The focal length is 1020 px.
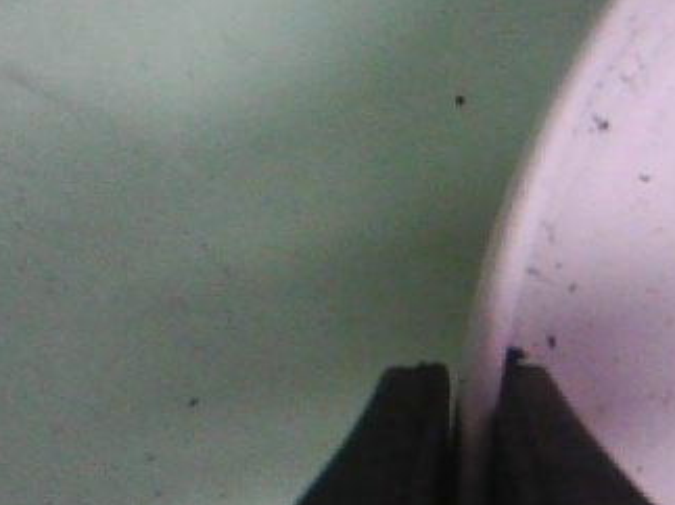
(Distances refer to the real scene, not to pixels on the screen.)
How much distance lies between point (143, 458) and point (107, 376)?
0.54 inches

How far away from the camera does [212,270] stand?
0.169 m

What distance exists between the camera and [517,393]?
112mm

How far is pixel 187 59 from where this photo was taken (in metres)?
0.167

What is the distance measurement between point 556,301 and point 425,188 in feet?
0.159

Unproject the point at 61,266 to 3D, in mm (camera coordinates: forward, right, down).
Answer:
(160, -41, 2)

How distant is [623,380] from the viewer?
5.82 inches

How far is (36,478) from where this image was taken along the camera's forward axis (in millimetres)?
159

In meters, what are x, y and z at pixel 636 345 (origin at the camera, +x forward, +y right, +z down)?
(0.148, 0.044, 0.014)

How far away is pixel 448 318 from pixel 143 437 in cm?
5.5

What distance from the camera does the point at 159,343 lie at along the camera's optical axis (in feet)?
0.543

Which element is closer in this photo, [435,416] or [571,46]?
[435,416]

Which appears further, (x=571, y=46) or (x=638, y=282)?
(x=571, y=46)

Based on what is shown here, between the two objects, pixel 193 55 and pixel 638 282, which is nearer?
pixel 638 282

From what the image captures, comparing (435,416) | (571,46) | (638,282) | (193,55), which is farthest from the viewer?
(571,46)

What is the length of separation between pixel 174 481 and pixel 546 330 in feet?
0.213

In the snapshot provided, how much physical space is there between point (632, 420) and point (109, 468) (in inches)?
3.11

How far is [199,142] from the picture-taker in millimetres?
168

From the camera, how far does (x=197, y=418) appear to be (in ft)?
0.550

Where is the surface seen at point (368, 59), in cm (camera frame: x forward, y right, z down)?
(17.8, 0.5, -3.4)

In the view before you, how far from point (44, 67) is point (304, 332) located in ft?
0.190

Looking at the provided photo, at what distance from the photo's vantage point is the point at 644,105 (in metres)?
0.144

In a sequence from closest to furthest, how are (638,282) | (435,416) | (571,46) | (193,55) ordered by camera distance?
(435,416) < (638,282) < (193,55) < (571,46)
